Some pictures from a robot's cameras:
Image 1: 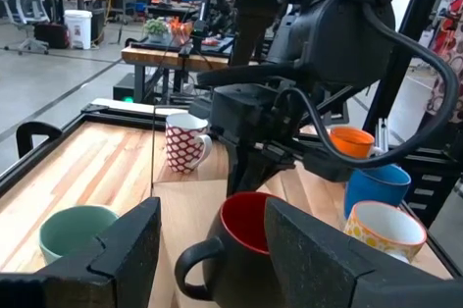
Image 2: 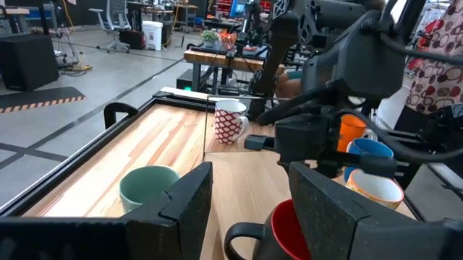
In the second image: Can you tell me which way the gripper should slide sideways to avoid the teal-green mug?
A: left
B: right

B: right

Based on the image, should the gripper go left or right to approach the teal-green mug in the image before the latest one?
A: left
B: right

A: left

